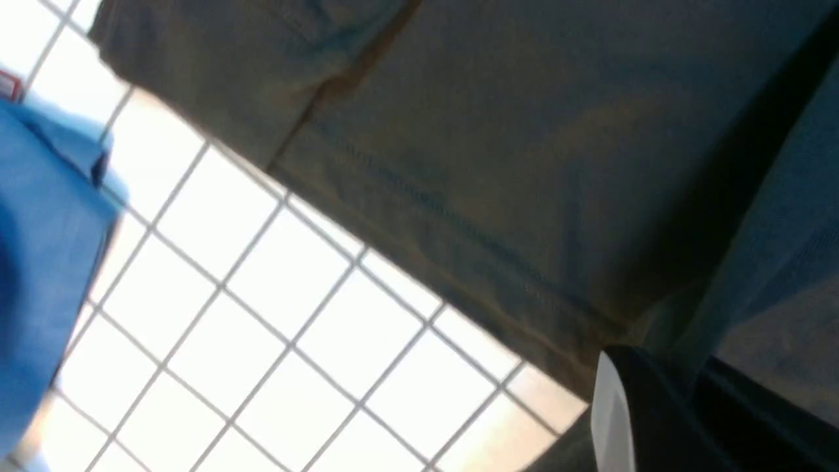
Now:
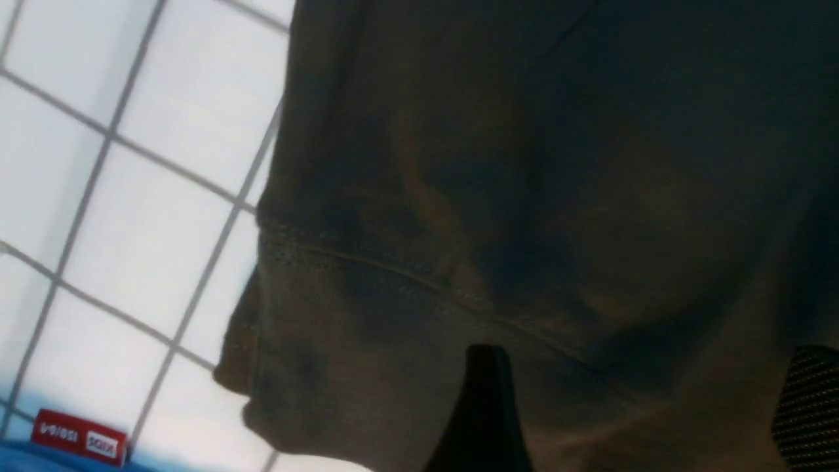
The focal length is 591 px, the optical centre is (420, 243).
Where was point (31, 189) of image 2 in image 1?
out of view
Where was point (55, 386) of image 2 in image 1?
out of view
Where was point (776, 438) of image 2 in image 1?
on the gripper
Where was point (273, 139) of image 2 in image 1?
out of view
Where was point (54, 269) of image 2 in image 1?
out of view
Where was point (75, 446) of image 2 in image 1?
out of view
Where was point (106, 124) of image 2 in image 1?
out of view
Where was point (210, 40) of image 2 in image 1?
out of view
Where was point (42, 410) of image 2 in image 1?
out of view
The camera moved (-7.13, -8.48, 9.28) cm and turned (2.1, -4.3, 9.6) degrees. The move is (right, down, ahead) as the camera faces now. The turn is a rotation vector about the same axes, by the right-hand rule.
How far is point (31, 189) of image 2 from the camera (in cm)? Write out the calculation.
Same point in image 1: out of view, so can't triangulate
Estimated depth ≈ 16.2 cm
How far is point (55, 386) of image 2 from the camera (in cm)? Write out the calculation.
Same point in image 1: out of view, so can't triangulate
Estimated depth ≈ 16.9 cm
